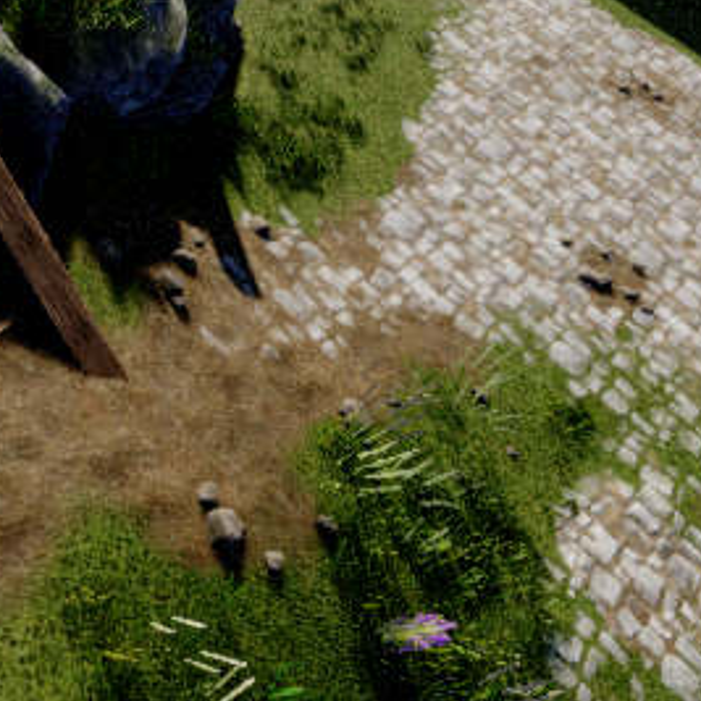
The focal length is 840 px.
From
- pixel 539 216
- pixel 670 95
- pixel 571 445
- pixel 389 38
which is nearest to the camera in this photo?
pixel 571 445

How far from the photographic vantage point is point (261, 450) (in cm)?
786

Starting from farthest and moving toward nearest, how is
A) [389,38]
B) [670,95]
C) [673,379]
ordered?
1. [670,95]
2. [389,38]
3. [673,379]

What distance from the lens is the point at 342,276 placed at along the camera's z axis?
11.0m

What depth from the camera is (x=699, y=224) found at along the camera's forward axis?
48.5 ft

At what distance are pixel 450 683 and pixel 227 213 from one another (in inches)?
228

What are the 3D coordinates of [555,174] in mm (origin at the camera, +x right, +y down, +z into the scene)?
(3058, -2822, 14143)

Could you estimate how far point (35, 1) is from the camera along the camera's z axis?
7108mm

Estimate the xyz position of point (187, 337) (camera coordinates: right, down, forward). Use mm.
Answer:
(-1618, -135, 8025)

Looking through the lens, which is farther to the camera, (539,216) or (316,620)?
(539,216)

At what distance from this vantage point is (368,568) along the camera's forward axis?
26.7 ft

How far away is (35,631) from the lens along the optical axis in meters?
5.48

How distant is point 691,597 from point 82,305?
7.44 metres

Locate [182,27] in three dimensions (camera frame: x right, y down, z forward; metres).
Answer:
(-1.82, -3.48, 8.68)

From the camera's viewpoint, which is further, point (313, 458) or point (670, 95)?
point (670, 95)

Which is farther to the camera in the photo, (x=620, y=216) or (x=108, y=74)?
(x=620, y=216)

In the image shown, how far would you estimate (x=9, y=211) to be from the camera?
6.48 metres

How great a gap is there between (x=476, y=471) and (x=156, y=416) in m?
4.36

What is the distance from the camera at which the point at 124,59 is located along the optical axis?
7.75m

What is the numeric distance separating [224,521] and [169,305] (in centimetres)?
233

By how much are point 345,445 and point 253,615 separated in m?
2.34

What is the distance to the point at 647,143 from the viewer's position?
15.7m

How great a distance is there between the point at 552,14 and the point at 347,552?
13.2 metres
